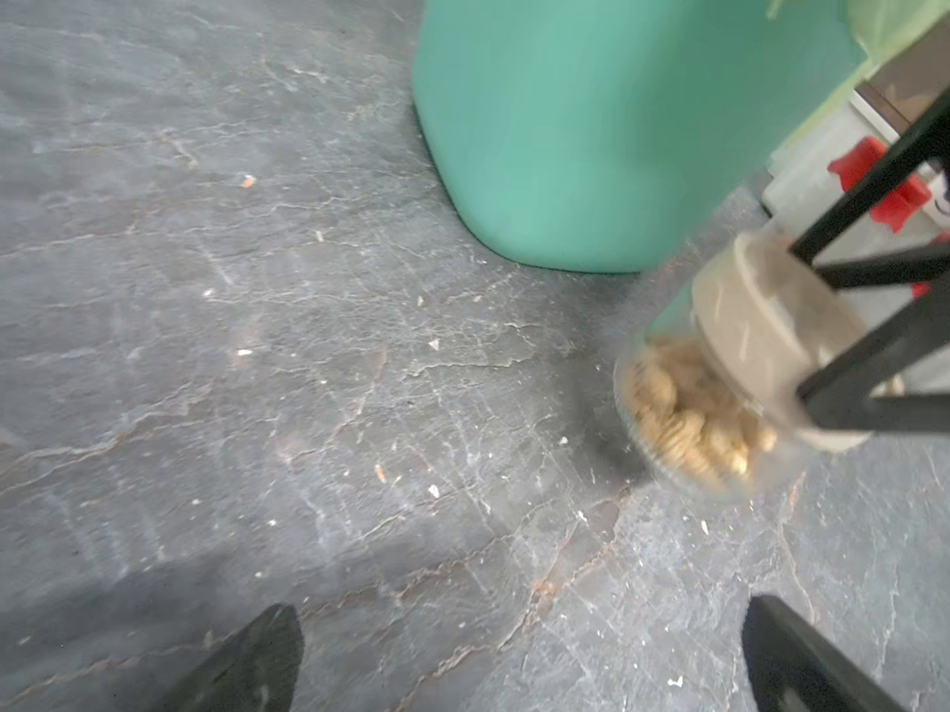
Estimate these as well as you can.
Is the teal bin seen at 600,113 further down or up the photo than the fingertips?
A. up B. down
A
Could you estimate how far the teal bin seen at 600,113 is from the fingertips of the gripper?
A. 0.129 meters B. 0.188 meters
B
